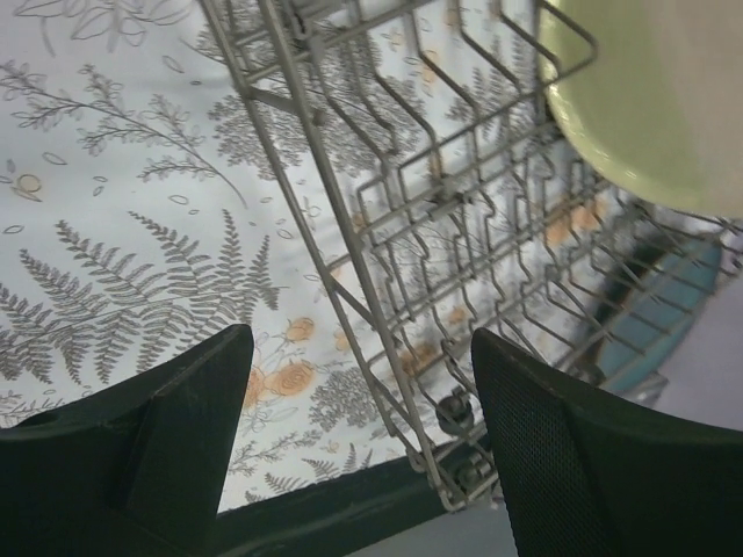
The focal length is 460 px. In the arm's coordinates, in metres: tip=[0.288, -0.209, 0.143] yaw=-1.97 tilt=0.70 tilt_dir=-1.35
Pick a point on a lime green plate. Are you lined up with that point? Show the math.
Lime green plate: pixel (651, 113)
Where the gripper would land if lowered straight down: (231, 226)
Gap right in the picture ≈ 0.247 m
Gap up in the picture ≈ 0.047 m
Picture right, in the arm's axes = (cos(yaw), sin(yaw)) = (cos(-1.97), sin(-1.97)) = (-0.389, -0.921)
Picture up, in the arm's axes = (-sin(yaw), cos(yaw)) = (0.921, -0.389)
Move = gap right * picture right + gap up * picture up = 0.247 * (-0.389, -0.921) + 0.047 * (0.921, -0.389) = (-0.053, -0.246) m
Goal = tip + move = (0.288, -0.209) + (-0.053, -0.246) = (0.235, -0.455) m
Length of the move = sqrt((-0.053)^2 + (-0.246)^2) = 0.252 m
Lined up (within 0.02 m)? 0.252 >= 0.02, so no
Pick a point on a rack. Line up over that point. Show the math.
Rack: pixel (481, 225)
Where the gripper would land if lowered straight down: (231, 226)
Gap right in the picture ≈ 0.173 m
Gap up in the picture ≈ -0.031 m
Picture right, in the arm's axes = (cos(yaw), sin(yaw)) = (cos(-1.97), sin(-1.97)) = (-0.389, -0.921)
Picture up, in the arm's axes = (-sin(yaw), cos(yaw)) = (0.921, -0.389)
Move = gap right * picture right + gap up * picture up = 0.173 * (-0.389, -0.921) + (-0.031) * (0.921, -0.389) = (-0.096, -0.147) m
Goal = tip + move = (0.288, -0.209) + (-0.096, -0.147) = (0.192, -0.356) m
Length of the move = sqrt((-0.096)^2 + (-0.147)^2) = 0.176 m
Lined up already (within 0.02 m)? 0.176 >= 0.02, so no
